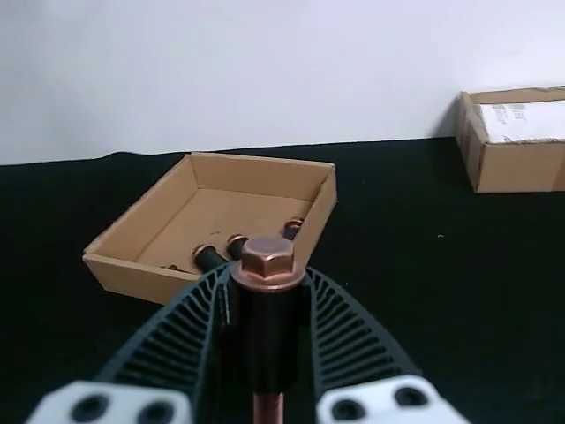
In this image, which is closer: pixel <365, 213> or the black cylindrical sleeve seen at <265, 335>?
The black cylindrical sleeve seen at <265, 335>
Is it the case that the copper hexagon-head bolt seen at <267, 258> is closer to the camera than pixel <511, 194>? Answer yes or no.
Yes
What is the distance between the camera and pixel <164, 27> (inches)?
Approximately 16.9 in
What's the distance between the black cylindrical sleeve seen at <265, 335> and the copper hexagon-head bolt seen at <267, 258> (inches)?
Approximately 1.0 in
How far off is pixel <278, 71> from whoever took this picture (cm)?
Approximately 43.9 cm
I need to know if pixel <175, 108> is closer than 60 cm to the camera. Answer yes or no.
Yes
